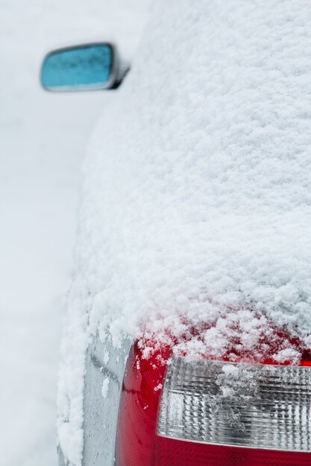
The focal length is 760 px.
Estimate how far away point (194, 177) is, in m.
1.433
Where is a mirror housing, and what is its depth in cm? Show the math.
Location: (82, 68)
Opposite edges: (41, 72), (125, 68)
Size in the image = sqrt((125 - 41)^2 + (72 - 68)^2) = 84 px
True size ≈ 22.0 cm
Depth = focal length * true size / size in the image = 760 * 22.0 / 84 = 199.0 cm
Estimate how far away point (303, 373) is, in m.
1.203
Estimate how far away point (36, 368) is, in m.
2.018
